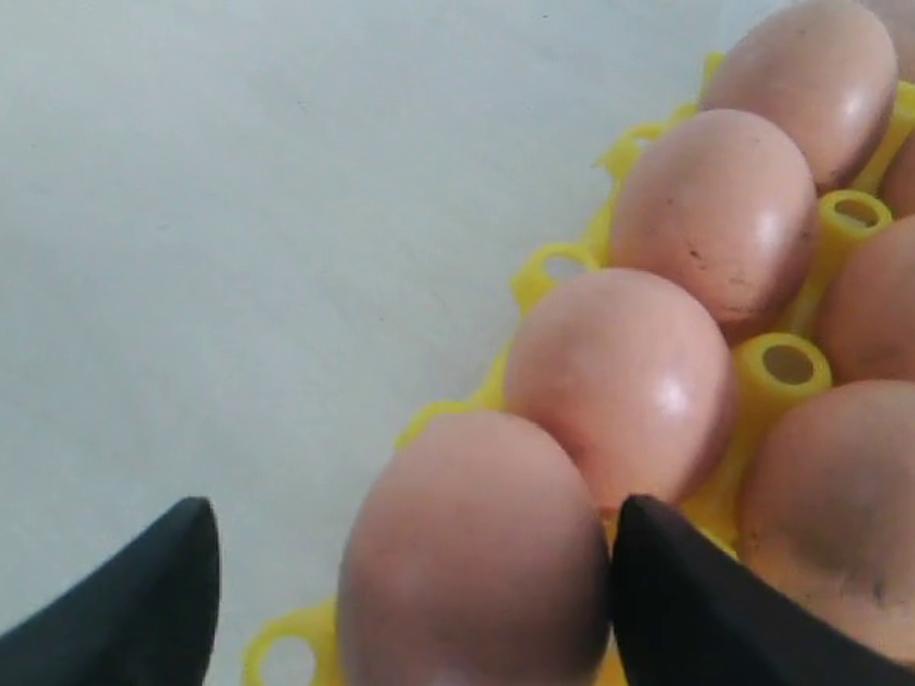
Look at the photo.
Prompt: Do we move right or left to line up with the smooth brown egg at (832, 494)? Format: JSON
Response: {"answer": "right"}

